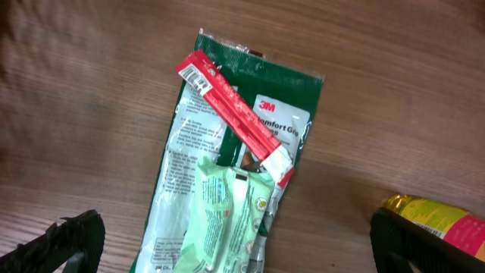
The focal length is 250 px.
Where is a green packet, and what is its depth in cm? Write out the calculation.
Pixel: (233, 189)
Endpoints: (191, 215), (257, 230)
Span in the image = √((257 − 191)² + (230 − 215)²) = 68 px
Physical span ≈ 6.0 cm
Distance = focal length × physical span / span in the image = 250 × 6.0 / 68 = 22.1 cm
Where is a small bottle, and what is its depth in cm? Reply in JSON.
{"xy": [450, 222], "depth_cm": 21.4}
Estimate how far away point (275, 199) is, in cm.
24.4
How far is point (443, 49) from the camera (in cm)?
29.2
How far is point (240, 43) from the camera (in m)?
0.26
